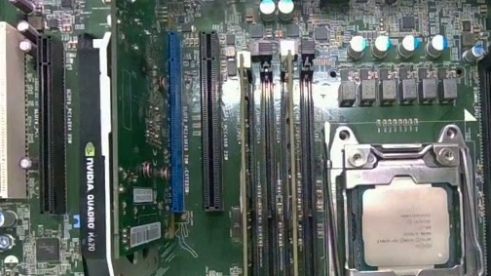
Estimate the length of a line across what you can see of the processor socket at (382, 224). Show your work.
Actual size: about 7.6 cm
Opposite edges: (326, 226), (475, 221)
Size in pixels = sqrt((475 - 326)^2 + (226 - 221)^2) = 149 px
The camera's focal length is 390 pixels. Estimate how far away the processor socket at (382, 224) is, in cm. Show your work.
Distance = focal length * actual size / size in pixels = 390 * 7.6 / 149 = 19.9 cm
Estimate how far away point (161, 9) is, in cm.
17.8
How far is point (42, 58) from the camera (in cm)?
19.0
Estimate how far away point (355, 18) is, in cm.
20.1
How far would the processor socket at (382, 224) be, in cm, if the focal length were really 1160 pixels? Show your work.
Distance = focal length * actual size / size in pixels = 1160 * 7.6 / 149 = 59.2 cm
